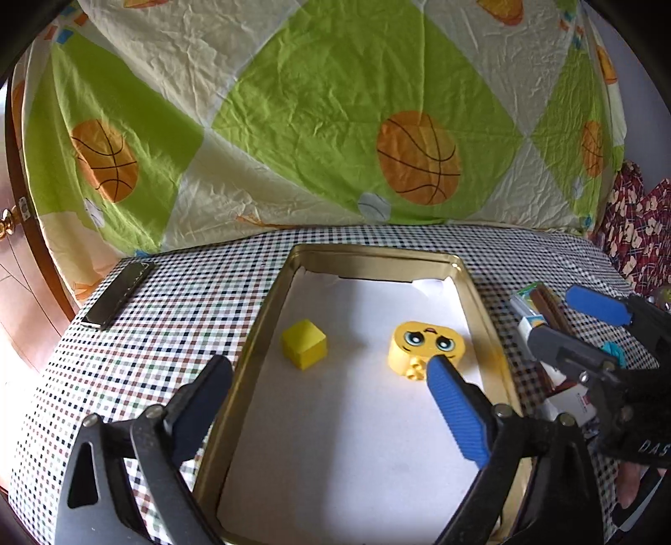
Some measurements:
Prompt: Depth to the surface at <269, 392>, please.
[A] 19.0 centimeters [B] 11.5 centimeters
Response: A

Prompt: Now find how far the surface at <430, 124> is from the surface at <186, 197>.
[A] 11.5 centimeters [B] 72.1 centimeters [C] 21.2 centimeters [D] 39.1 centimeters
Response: D

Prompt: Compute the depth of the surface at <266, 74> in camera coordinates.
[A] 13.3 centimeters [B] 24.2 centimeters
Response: B

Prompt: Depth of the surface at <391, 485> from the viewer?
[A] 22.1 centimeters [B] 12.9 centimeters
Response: B

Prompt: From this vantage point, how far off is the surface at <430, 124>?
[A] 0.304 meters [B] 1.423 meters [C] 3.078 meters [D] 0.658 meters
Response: A

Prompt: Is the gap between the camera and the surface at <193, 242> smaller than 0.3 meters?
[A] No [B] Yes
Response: A

